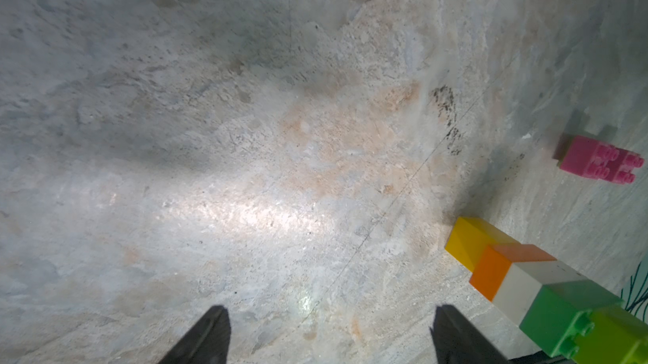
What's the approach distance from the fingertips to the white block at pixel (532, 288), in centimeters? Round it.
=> Approx. 5 cm.
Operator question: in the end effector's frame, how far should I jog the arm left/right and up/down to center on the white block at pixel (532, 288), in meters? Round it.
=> It's 0.12 m right and 0.05 m down.
